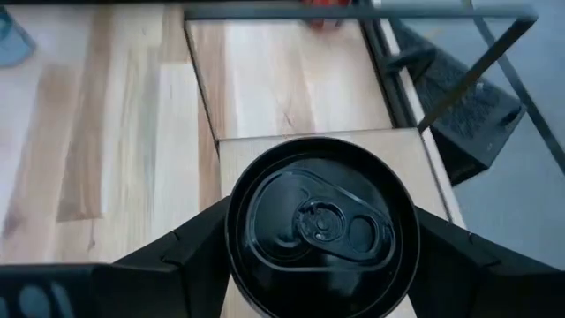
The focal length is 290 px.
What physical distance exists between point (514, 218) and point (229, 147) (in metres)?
1.448

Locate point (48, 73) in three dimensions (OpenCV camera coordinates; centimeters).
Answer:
(-27.5, -10.0, 32.8)

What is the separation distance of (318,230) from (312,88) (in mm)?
295

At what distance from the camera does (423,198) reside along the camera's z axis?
25.5 cm

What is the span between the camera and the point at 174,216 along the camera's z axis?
0.277 metres

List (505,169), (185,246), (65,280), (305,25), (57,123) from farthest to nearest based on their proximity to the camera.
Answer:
(505,169) > (305,25) > (57,123) > (185,246) > (65,280)

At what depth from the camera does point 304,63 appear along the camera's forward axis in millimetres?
370

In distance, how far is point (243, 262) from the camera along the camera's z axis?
0.264ft

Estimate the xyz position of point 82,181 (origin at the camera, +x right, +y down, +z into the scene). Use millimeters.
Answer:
(-203, 21, 283)

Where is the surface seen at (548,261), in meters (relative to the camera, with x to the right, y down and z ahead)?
(1.073, 0.415, 1.158)

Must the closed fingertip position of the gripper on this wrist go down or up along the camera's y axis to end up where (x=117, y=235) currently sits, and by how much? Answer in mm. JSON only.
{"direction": "down", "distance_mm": 51}

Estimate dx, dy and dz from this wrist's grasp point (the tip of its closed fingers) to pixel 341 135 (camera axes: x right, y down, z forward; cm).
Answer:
(4.4, -4.3, 17.2)

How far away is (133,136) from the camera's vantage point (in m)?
0.307

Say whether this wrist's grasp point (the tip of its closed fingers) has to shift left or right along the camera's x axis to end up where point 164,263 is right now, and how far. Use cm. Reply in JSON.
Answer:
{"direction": "left", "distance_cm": 3.6}

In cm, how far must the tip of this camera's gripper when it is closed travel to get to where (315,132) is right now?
22.5

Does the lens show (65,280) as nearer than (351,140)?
Yes

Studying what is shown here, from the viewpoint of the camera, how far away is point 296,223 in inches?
3.24

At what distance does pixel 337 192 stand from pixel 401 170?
20.0 cm

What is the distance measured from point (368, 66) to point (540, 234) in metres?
1.355

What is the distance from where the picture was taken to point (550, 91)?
5.158 ft

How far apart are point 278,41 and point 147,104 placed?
184 mm

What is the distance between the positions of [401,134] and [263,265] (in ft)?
0.795

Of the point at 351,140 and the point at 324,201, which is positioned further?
the point at 351,140

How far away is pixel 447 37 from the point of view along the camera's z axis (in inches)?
65.50

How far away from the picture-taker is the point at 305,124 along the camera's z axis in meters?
0.332

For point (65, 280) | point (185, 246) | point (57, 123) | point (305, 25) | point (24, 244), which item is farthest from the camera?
point (305, 25)
